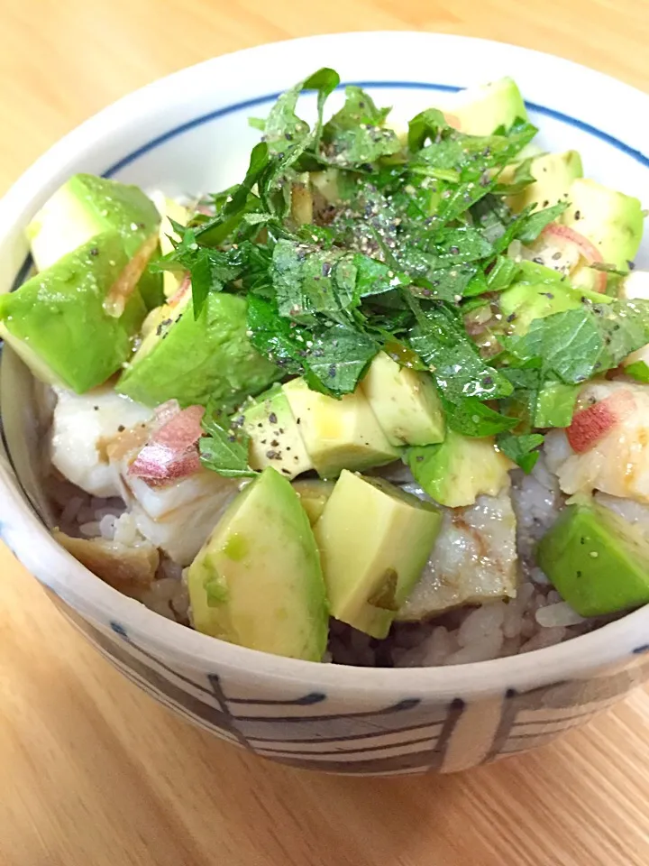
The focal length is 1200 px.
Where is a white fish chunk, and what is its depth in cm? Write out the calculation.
Position in the image: (469, 559)
Endpoints: (421, 619), (511, 503)
Apparent size = √((511 − 421)² + (619 − 503)²) = 147 px
Real size ≈ 2.7 cm
Distance from the camera = focal length × real size ÷ apparent size = 1200 × 2.7 ÷ 147 = 22.0 cm
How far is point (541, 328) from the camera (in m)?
0.22
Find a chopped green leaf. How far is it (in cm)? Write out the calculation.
Position in the image: (454, 356)
Endpoints: (418, 314), (491, 399)
Apparent size = √((491 − 418)² + (399 − 314)²) = 112 px
Real size ≈ 2.1 cm
Distance from the camera = focal length × real size ÷ apparent size = 1200 × 2.1 ÷ 112 = 22.5 cm
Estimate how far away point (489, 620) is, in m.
0.23
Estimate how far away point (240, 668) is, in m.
0.18
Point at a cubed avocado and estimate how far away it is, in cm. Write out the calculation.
Position in the image: (261, 575)
Endpoints: (254, 481), (270, 652)
Apparent size = √((270 − 254)² + (652 − 481)²) = 172 px
Real size ≈ 2.9 cm
Distance from the camera = focal length × real size ÷ apparent size = 1200 × 2.9 ÷ 172 = 20.2 cm
